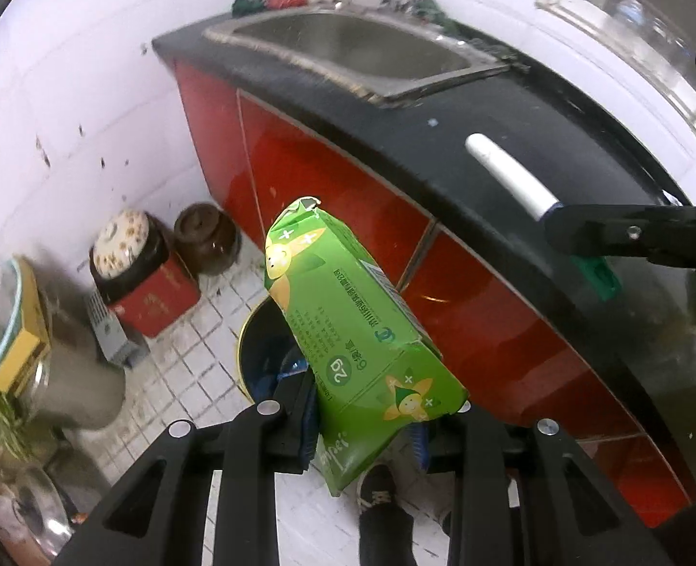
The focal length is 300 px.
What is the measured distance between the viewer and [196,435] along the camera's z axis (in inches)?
2.61

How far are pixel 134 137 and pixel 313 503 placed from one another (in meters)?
1.179

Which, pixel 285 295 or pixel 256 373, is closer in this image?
pixel 285 295

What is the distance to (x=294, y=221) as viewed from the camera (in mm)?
140

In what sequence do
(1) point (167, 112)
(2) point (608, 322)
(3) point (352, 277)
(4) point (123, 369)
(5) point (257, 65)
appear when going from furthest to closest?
(4) point (123, 369), (1) point (167, 112), (5) point (257, 65), (2) point (608, 322), (3) point (352, 277)

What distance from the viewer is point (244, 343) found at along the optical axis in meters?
0.420

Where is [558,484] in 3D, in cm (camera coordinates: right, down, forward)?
(4.4, 4.3, 3.9)

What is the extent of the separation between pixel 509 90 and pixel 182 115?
0.847 metres

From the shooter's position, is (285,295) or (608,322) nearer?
(285,295)

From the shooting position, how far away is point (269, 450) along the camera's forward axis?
67mm

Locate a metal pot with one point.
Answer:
[77, 389]

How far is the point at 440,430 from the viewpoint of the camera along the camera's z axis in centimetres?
7.4

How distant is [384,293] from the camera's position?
9.6 centimetres

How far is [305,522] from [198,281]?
2.926 feet

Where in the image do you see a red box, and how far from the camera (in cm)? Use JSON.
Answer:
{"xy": [159, 302], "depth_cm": 78.1}

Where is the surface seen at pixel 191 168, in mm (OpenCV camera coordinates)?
(-537, -387, 857)

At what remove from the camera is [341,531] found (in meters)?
0.657

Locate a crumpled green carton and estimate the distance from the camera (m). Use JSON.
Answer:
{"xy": [349, 322], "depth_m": 0.095}

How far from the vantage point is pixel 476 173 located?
227 mm

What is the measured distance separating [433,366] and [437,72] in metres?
0.607
